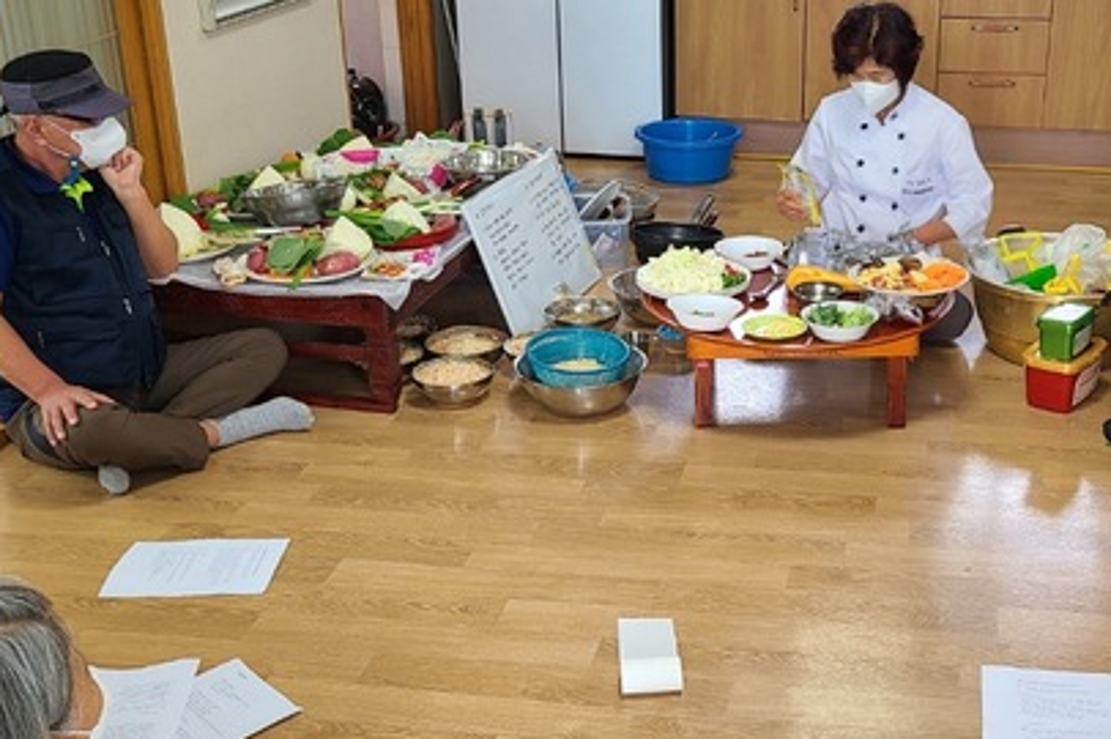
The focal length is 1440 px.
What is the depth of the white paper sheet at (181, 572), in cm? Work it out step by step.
Endpoints: (107, 572), (280, 565)
Real size ≈ 35.4 cm
Apparent size = sqrt((280 - 107)^2 + (572 - 565)^2) = 173 px
Depth = focal length * real size / apparent size = 1440 * 35.4 / 173 = 294.7 cm
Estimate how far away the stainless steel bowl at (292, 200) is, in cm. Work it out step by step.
Endpoints: (239, 201), (344, 194)
Real size ≈ 28.9 cm
Apparent size = sqrt((344 - 239)^2 + (201 - 194)^2) = 105 px
Depth = focal length * real size / apparent size = 1440 * 28.9 / 105 = 396.3 cm
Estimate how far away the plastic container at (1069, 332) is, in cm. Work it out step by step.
Endpoints: (1066, 302), (1066, 363)
Real size ≈ 15.5 cm
Apparent size = 363 - 302 = 61 px
Depth = focal length * real size / apparent size = 1440 * 15.5 / 61 = 365.9 cm
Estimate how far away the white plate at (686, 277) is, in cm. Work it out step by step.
Endpoints: (635, 279), (748, 271)
Real size ≈ 29.3 cm
Apparent size = sqrt((748 - 635)^2 + (279 - 271)^2) = 113 px
Depth = focal length * real size / apparent size = 1440 * 29.3 / 113 = 373.4 cm
